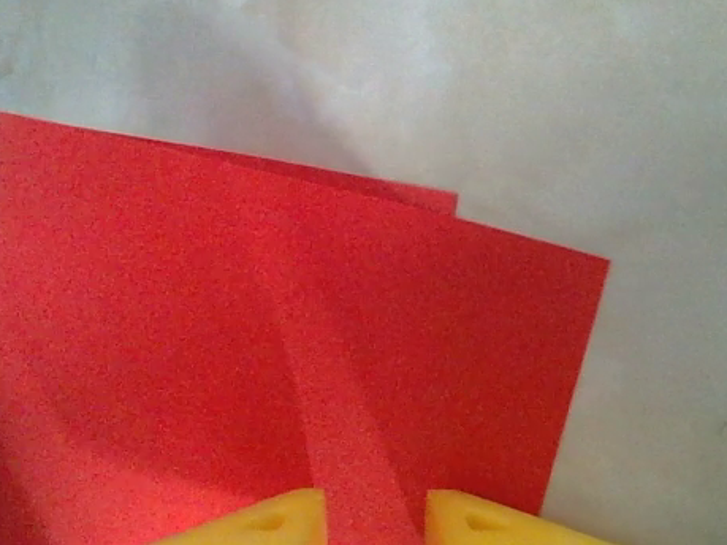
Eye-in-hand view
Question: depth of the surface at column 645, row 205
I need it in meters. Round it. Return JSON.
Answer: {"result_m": 0.07}

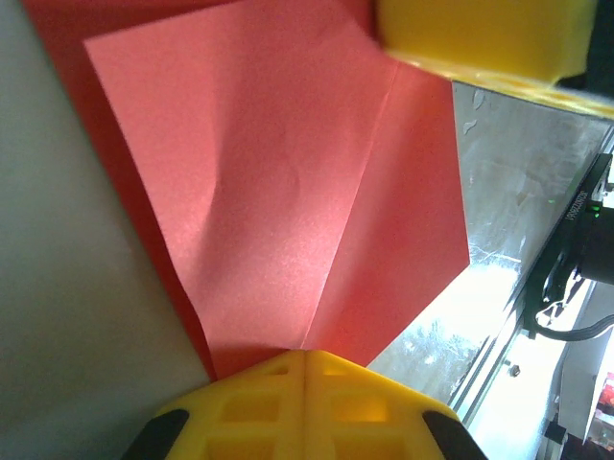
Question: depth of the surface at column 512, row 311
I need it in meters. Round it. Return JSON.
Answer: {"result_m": 0.25}

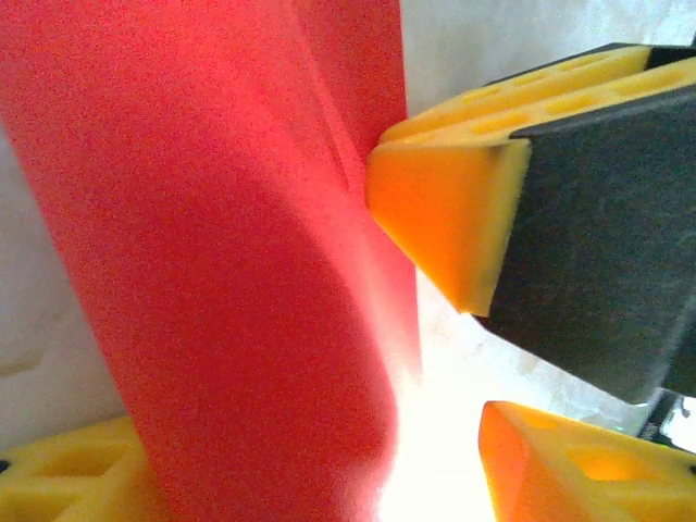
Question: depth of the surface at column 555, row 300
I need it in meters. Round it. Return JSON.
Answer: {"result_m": 0.07}

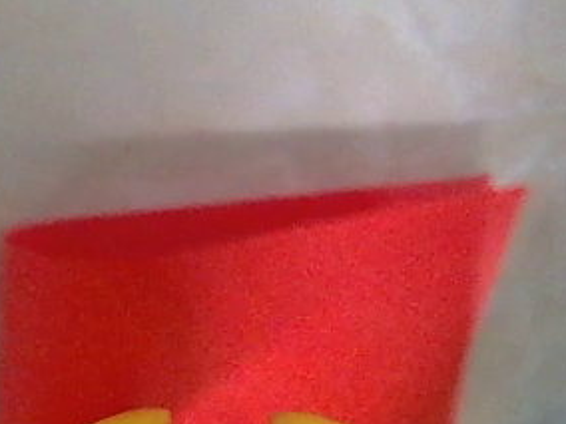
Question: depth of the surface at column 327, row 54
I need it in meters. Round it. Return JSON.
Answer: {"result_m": 0.12}

